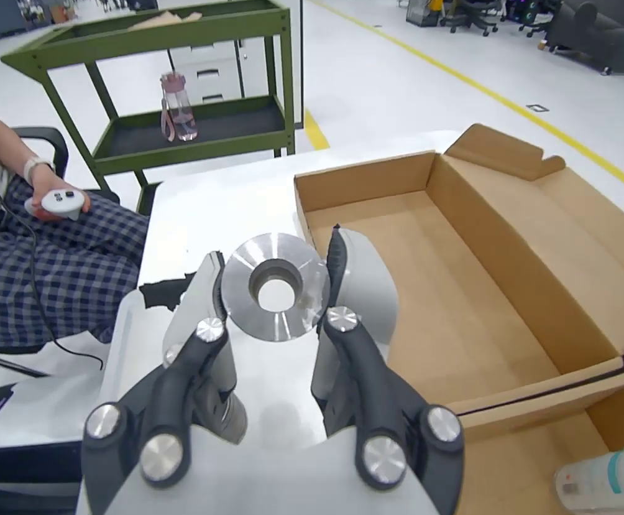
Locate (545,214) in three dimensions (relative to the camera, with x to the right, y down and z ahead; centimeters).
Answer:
(30.5, -5.6, 40.3)

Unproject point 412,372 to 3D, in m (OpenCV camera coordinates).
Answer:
(0.098, 0.114, 0.302)

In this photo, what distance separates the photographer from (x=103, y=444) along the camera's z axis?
60 millimetres

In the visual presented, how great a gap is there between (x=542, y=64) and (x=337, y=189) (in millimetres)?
3453

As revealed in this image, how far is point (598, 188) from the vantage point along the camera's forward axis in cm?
146.1

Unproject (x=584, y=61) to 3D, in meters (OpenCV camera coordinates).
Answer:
(2.593, -1.847, 2.755)

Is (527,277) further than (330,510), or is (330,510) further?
(527,277)

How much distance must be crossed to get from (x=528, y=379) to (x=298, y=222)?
1.082 ft

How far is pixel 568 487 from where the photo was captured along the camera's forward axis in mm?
220

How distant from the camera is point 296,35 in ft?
5.144

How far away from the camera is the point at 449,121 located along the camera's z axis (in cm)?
193.9

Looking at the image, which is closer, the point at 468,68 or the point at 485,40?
the point at 468,68

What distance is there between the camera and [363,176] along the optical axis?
0.437 meters

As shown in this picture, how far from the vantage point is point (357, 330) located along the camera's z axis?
8.9 cm

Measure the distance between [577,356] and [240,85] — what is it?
6.832 ft

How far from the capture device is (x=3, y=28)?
381.2 centimetres

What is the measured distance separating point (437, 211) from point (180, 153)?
0.798 metres

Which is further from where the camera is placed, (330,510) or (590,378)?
(590,378)

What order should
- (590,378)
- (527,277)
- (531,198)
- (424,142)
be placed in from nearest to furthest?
(590,378) < (527,277) < (531,198) < (424,142)

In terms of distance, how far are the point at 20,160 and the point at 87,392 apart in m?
0.480

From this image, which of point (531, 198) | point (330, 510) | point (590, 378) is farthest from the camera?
point (531, 198)

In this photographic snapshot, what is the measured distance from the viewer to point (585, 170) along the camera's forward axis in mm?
1561

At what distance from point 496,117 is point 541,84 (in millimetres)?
866
